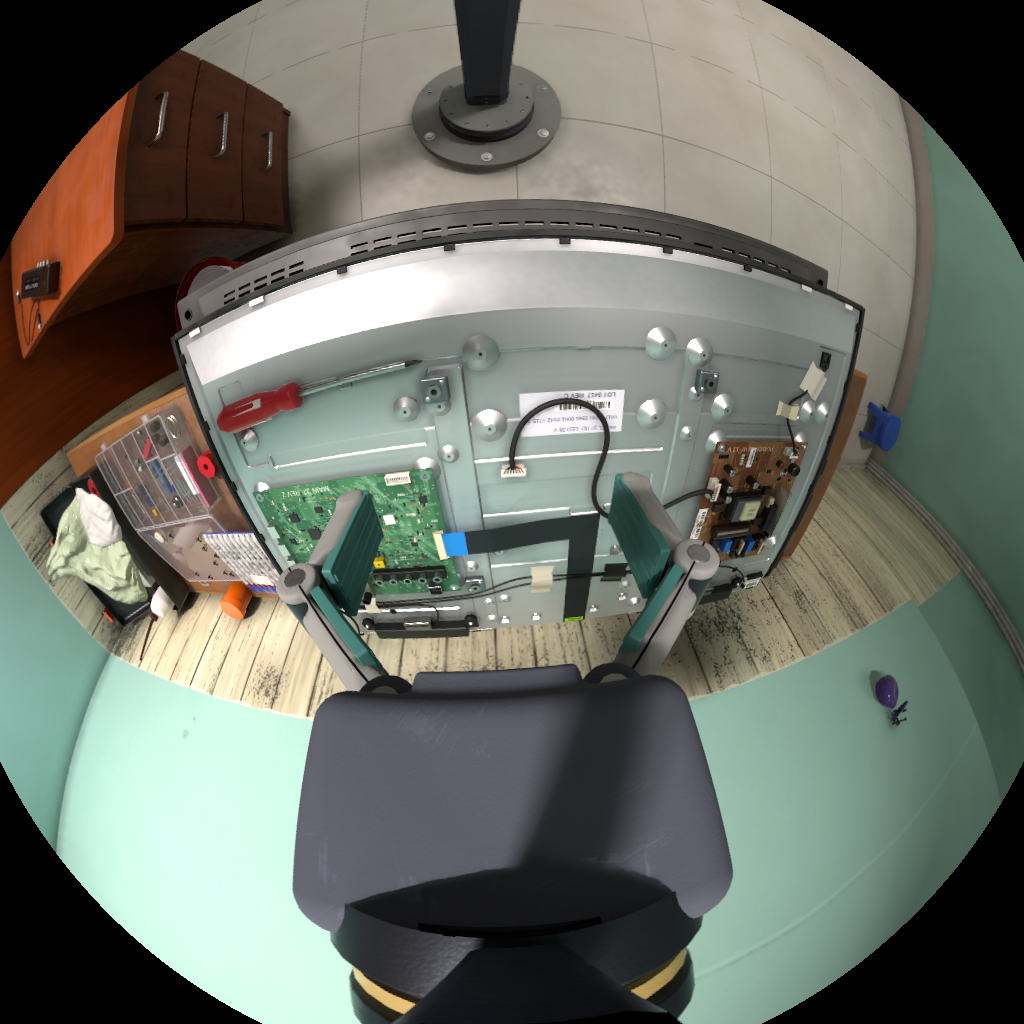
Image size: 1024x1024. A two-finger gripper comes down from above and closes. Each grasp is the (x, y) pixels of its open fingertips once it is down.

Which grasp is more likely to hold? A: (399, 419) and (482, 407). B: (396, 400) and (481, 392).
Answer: B

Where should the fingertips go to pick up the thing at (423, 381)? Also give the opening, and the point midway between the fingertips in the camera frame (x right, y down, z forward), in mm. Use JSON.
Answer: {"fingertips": [[410, 398], [466, 392]], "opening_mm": 43, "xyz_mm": [-54, -85, 237]}

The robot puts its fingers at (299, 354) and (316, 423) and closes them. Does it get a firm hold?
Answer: Yes

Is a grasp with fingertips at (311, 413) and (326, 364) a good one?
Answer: Yes

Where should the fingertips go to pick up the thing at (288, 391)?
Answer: [[299, 364], [315, 413]]

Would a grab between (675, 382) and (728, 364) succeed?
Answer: Yes

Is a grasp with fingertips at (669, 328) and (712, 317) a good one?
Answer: No

